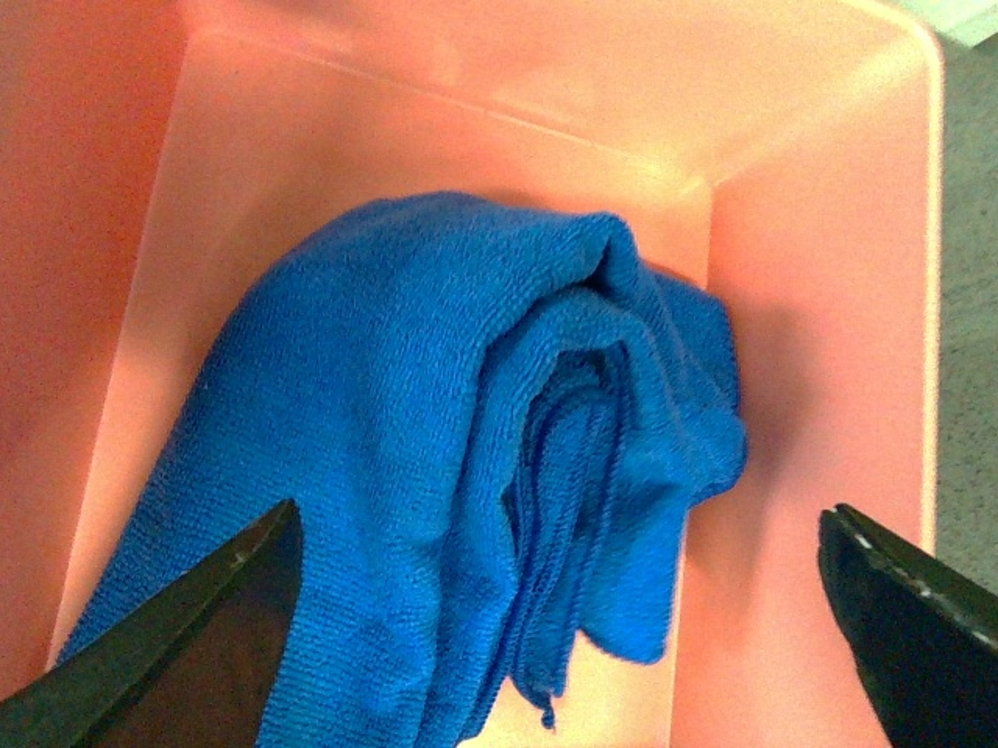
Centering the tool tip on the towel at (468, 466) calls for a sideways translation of 0.017 meters to the left.
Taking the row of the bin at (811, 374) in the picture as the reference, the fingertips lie below it.
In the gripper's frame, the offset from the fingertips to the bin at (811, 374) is 0.095 meters to the right, 0.031 meters down and 0.103 meters forward.
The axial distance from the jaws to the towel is 0.059 meters.
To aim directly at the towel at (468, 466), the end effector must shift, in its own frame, down.
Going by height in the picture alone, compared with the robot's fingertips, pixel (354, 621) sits lower.
